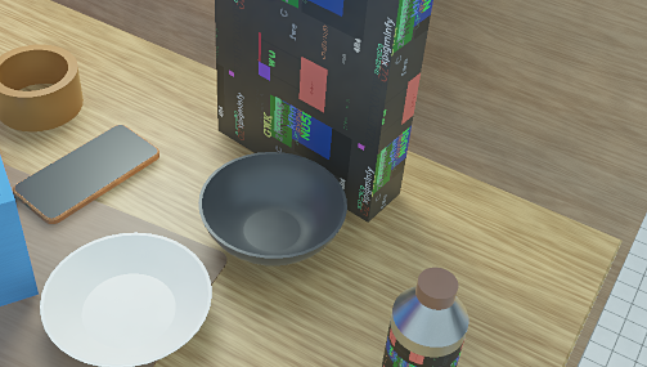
**Estimate how far from the lens the bowl @ (273,207) is.**
Estimated at 854 mm.

**What's the camera depth reading for the phone @ (85,174)?**
I'd say 865 mm.

**Give the depth of the bottle @ (423,341) relative to the camera.**
Estimated at 647 mm.

**What distance is the spot at pixel (64,285) from the camera at?**
It's roughly 752 mm from the lens.

**What's the camera depth reading for the plate @ (125,300)?**
The camera is 760 mm from the plate @ (125,300).

**How much extra distance from the camera does the spot at pixel (34,72) have compared with the spot at pixel (243,19)?**
Roughly 157 mm.

**So which is further, the spot at pixel (269,133) or the spot at pixel (212,58)?**
Farther: the spot at pixel (212,58)

**Tell me how far into the scene the spot at pixel (275,92) sits, measured from the camera.**
That's 840 mm.

